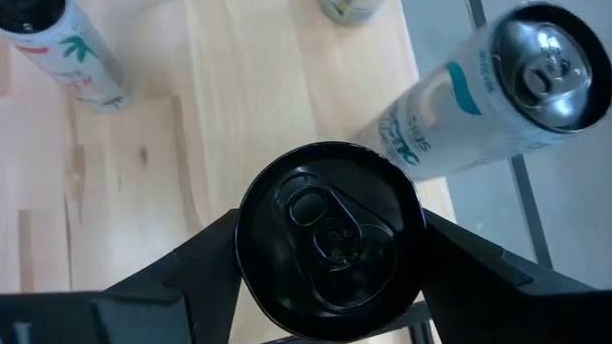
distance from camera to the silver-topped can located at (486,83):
0.12 m.
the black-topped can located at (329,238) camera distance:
0.09 m.
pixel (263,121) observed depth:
0.26 m.
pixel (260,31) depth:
0.27 m.
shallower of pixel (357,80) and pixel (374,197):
Pixel (374,197).
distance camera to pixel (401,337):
0.39 m.
